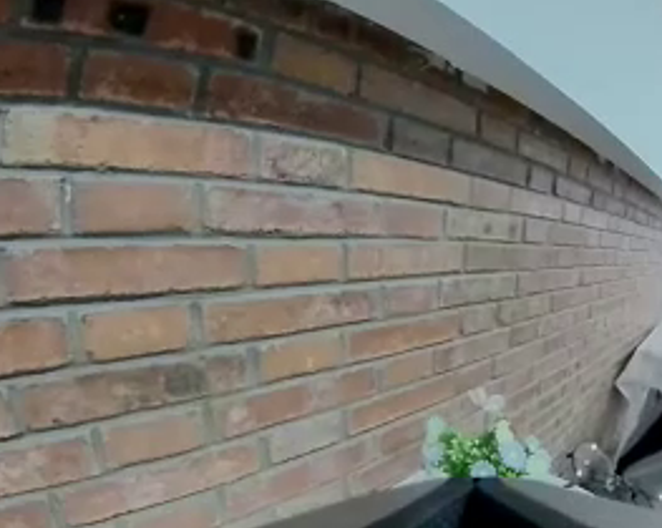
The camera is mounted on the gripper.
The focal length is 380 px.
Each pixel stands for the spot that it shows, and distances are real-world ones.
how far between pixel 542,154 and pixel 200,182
680 millimeters.
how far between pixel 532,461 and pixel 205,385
423 millimeters.
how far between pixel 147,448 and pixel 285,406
169 millimeters.
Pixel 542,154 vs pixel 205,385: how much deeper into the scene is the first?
297 millimeters.
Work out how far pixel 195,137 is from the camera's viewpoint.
388 millimeters.
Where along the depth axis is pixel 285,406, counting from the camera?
478 millimeters.
